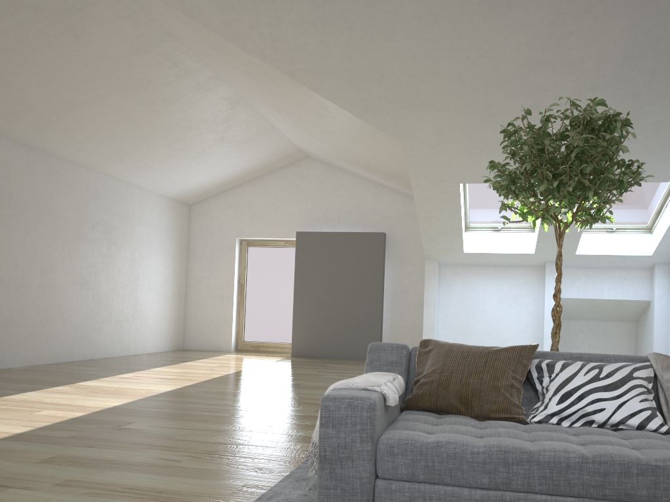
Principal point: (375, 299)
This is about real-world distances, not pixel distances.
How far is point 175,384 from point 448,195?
4.03 meters

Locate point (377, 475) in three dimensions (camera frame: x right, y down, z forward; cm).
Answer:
(1, 63, 208)

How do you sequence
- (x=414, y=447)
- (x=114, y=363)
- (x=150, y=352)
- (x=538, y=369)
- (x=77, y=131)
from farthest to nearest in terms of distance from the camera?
(x=150, y=352)
(x=114, y=363)
(x=77, y=131)
(x=538, y=369)
(x=414, y=447)

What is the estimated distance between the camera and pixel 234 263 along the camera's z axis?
35.9 feet

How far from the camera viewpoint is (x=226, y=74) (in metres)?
6.92

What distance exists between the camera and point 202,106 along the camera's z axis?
7734 millimetres

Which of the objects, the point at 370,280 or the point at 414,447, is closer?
the point at 414,447

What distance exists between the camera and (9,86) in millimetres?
6049

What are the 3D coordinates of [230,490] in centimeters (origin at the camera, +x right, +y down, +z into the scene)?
(-66, 87, 265)

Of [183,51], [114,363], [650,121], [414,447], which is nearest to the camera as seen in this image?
[414,447]

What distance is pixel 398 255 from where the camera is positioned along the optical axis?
10.4m

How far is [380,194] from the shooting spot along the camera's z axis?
1046 centimetres

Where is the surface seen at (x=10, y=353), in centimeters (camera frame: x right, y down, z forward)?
(-444, 67, 708)

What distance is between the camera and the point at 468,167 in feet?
22.7

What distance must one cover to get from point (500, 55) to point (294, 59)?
196 cm

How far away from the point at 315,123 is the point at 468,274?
11.2 feet

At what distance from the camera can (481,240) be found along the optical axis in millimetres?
8865

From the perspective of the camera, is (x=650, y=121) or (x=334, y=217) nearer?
(x=650, y=121)

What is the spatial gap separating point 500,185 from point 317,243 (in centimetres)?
744

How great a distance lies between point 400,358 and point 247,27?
3.96 meters

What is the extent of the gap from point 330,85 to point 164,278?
231 inches

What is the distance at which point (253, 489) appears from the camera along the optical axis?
8.77ft

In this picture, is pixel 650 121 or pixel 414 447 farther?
pixel 650 121
